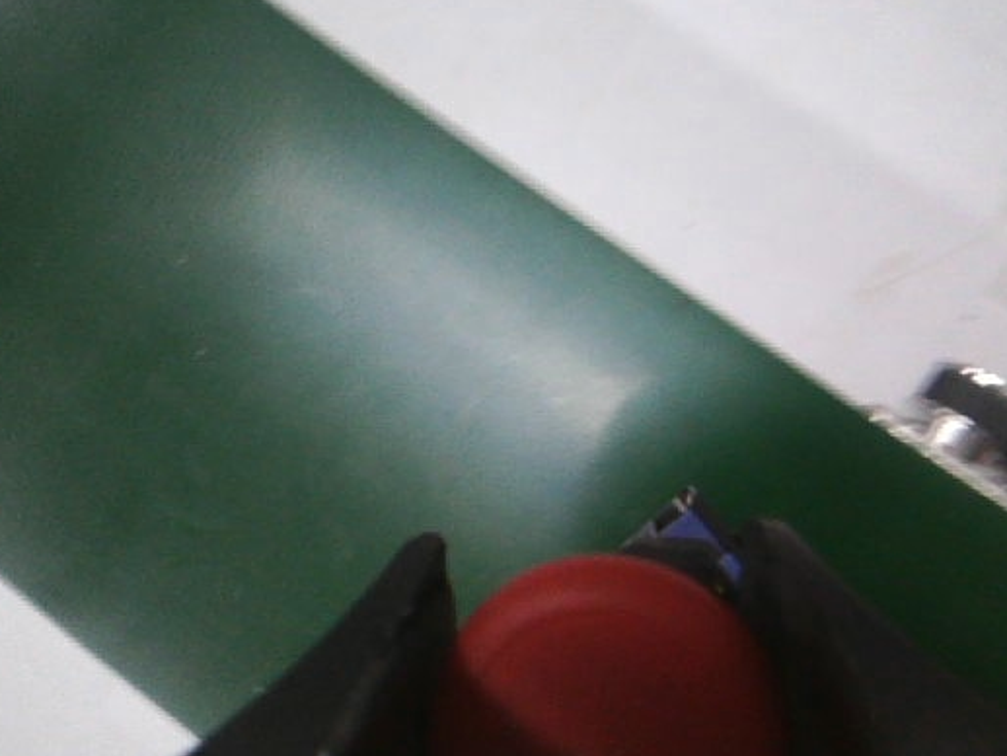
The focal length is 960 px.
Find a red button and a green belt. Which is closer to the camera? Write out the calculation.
Red button: pixel (614, 698), depth ≈ 8.9 cm
Green belt: pixel (324, 347), depth ≈ 23.1 cm
Comparison: 8.9 < 23.1
Closer to the camera: red button
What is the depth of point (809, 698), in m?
0.087
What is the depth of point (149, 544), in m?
0.229
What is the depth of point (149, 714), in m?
0.295
